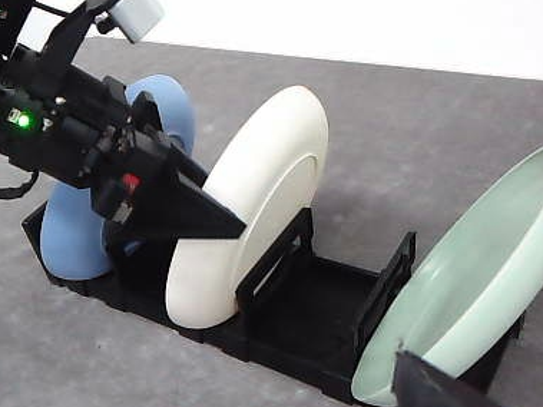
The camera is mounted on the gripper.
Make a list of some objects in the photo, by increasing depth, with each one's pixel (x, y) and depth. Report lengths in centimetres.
- white plate: [271, 169]; 43.2 cm
- blue plate: [72, 242]; 51.7 cm

